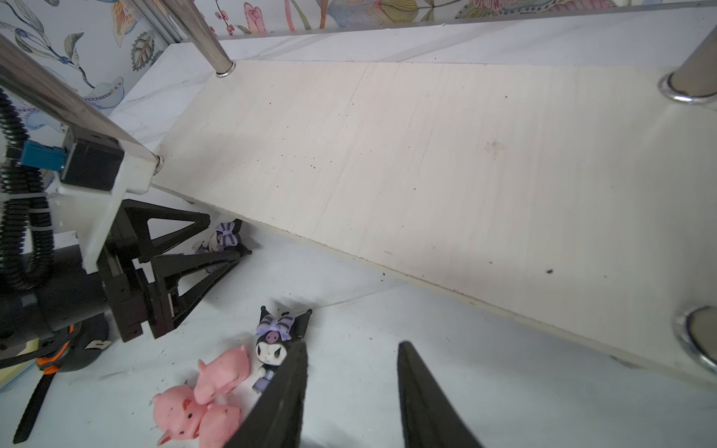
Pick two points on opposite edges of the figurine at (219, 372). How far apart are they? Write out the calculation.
Actual size ~ 3.2 cm
Edge pixels: (215, 359), (227, 393)
Size in the image = sqrt((227 - 215)**2 + (393 - 359)**2) = 36 px
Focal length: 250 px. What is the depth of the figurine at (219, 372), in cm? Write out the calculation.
Depth = focal length * actual size / size in the image = 250 * 3.2 / 36 = 22.2 cm
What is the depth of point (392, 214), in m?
0.19
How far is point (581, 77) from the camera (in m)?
0.20
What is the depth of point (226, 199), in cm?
24.4
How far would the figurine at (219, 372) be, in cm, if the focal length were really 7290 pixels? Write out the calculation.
Depth = focal length * actual size / size in the image = 7290 * 3.2 / 36 = 648.0 cm
